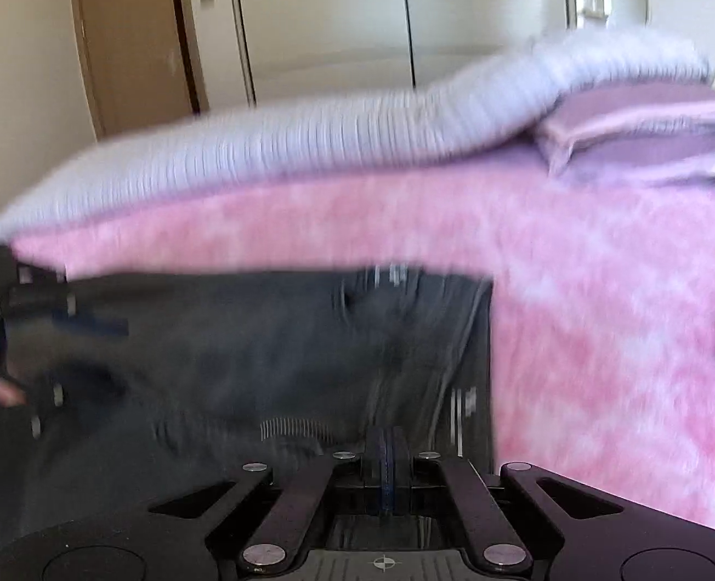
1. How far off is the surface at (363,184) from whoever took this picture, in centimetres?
63.0cm.
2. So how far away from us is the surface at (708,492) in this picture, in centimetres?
Maybe 14.9cm.
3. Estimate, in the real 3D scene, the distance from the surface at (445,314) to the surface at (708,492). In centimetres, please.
It comes to 22.9cm.
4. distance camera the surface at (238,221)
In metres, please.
Its depth is about 0.569m.
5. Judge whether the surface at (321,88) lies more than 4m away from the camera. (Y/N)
N
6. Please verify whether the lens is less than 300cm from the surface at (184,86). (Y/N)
Y
